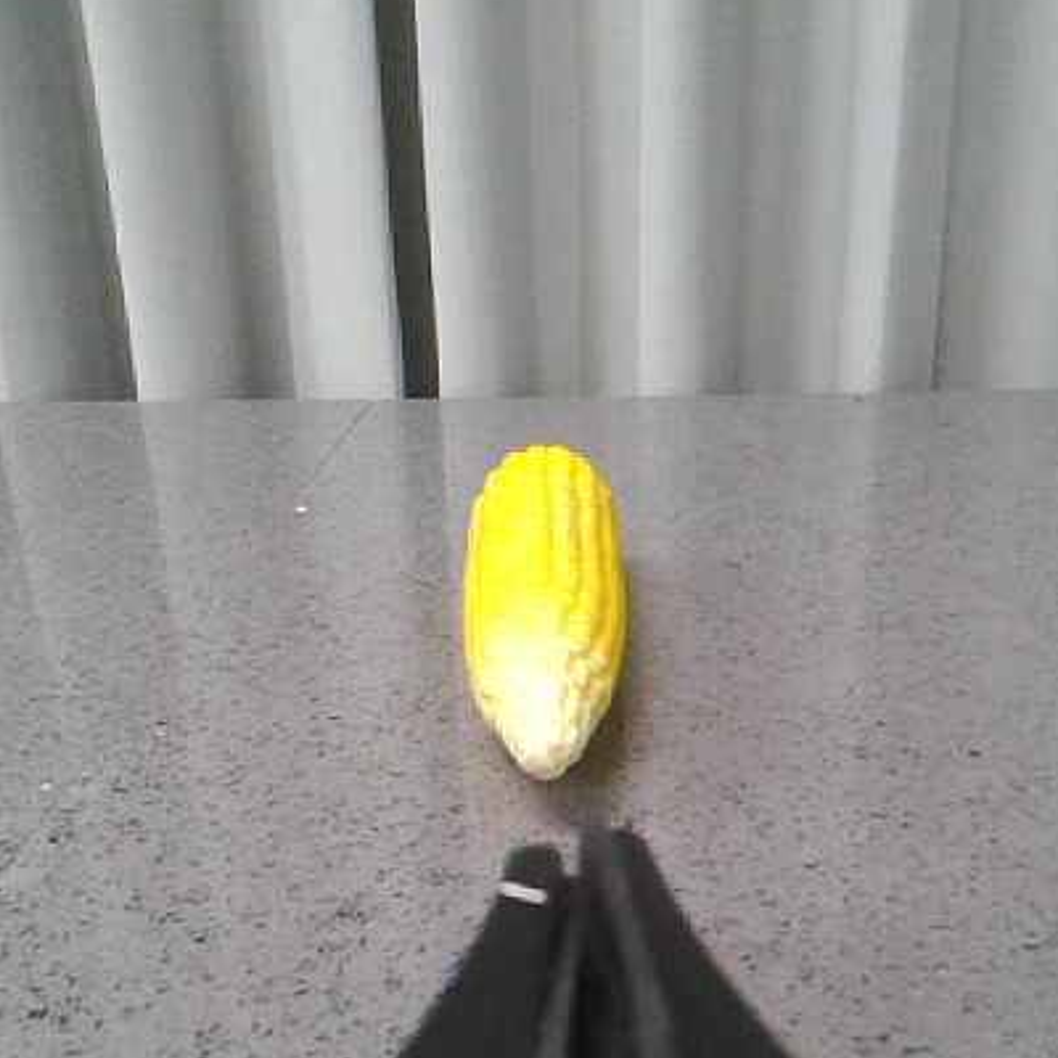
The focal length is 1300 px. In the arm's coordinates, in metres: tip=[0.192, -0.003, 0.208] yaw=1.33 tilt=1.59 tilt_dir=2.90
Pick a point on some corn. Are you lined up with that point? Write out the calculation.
Corn: pixel (543, 585)
Where the gripper would land if lowered vertically: below the image
Gap right in the image ≈ -0.012 m
Gap up in the image ≈ 0.232 m
Image right, in the arm's axes = (cos(yaw), sin(yaw)) = (cos(1.33), sin(1.33)) = (0.238, 0.971)
Image up, in the arm's axes = (-sin(yaw), cos(yaw)) = (-0.971, 0.238)
Move = gap right × image right + gap up × image up = -0.012 × (0.238, 0.971) + 0.232 × (-0.971, 0.238) = (-0.228, 0.044) m
Goal = tip + move = (0.192, -0.003) + (-0.228, 0.044) = (-0.036, 0.041) m
Length of the move = √((-0.228)² + 0.044²) = 0.232 m
Lined up (within 0.02 m)? 0.232 ≥ 0.02, so no
